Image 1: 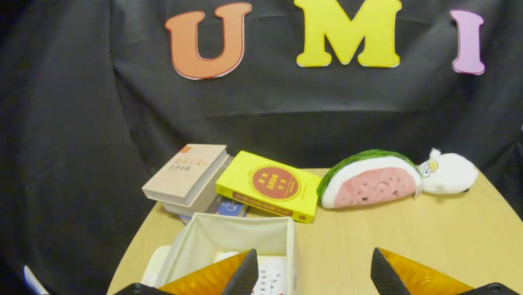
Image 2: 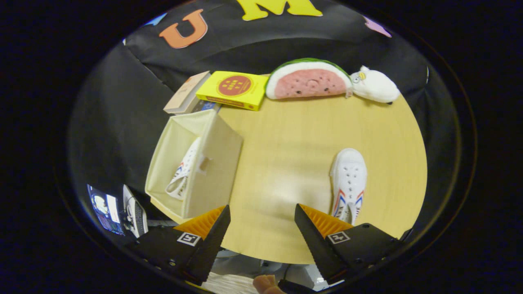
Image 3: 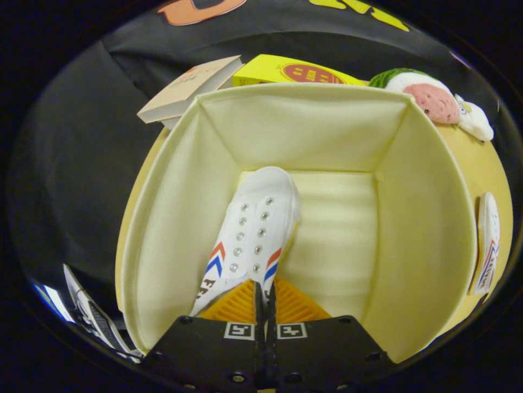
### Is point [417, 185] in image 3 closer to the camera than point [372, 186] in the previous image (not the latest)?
Yes

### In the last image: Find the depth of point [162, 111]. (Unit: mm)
246 mm

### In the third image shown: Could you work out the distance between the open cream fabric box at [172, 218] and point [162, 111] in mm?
260 mm

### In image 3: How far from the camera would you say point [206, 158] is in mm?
161 mm

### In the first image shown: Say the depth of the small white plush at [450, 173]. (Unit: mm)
462 mm

